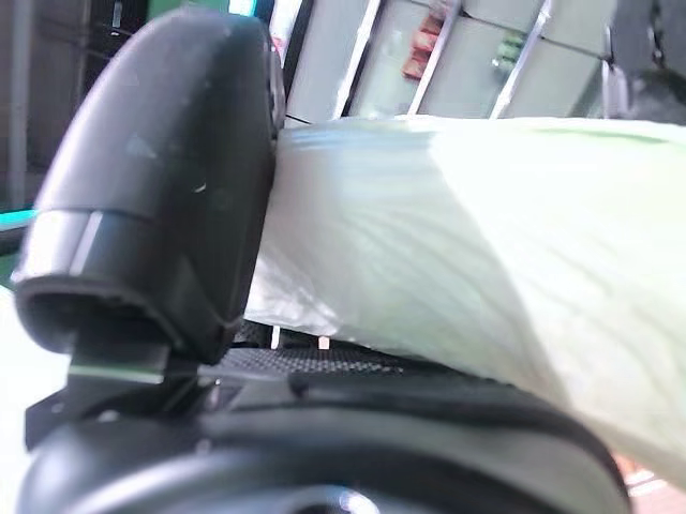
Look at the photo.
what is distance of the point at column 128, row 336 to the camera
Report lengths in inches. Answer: It's roughly 2.1 in from the lens.
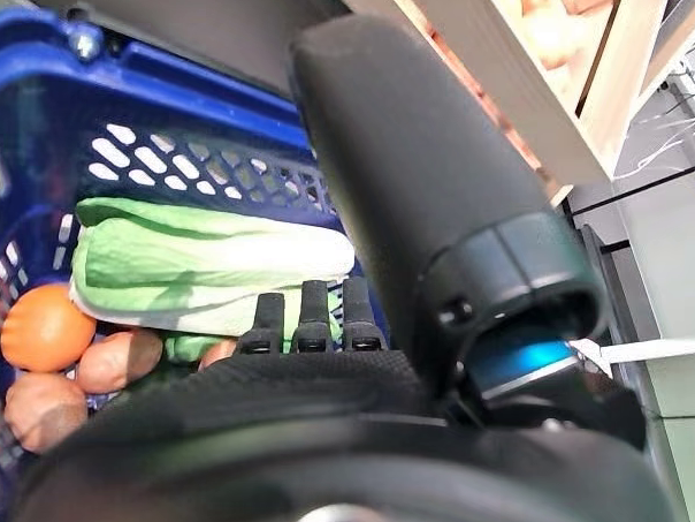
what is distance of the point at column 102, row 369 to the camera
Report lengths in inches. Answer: It's roughly 13.9 in from the lens.
